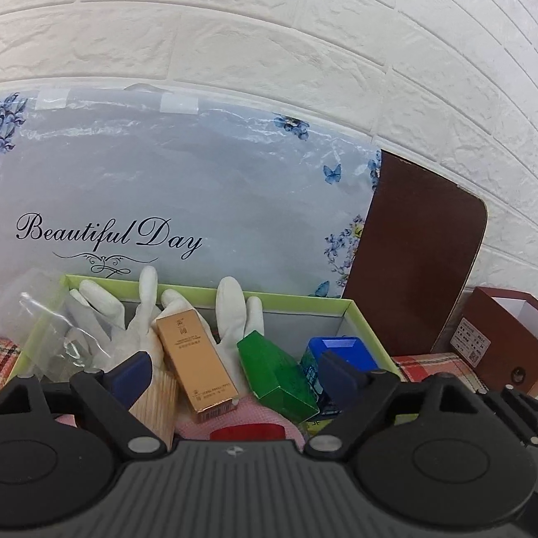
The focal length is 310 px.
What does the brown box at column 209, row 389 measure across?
3.1 centimeters.
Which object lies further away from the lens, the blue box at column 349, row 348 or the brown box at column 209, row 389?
The blue box.
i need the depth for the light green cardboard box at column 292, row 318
29.3 centimeters.
